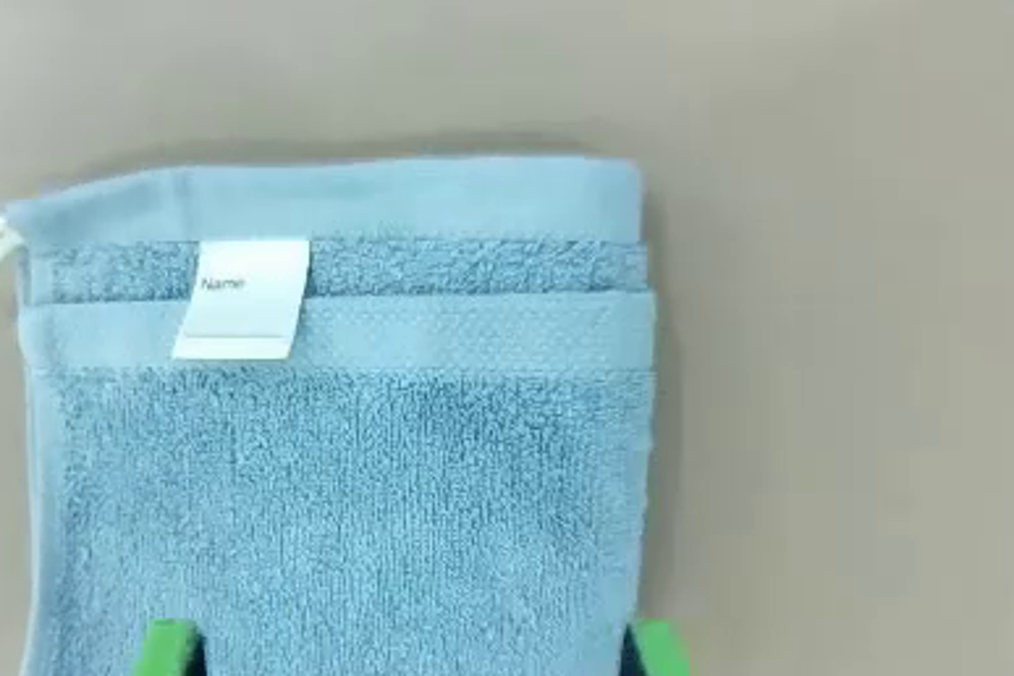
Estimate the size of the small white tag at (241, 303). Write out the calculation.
True span ~ 2.9 cm
Edge pixels: (241, 242), (241, 357)
Span in pixels = 357 - 242 = 115 px
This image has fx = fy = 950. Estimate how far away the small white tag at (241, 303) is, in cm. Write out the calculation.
Distance = focal length * true span / span in pixels = 950 * 2.9 / 115 = 24.0 cm
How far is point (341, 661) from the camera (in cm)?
23.0
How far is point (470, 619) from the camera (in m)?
0.219
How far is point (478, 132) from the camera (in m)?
0.230
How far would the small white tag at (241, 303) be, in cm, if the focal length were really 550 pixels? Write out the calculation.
Distance = focal length * true span / span in pixels = 550 * 2.9 / 115 = 13.9 cm
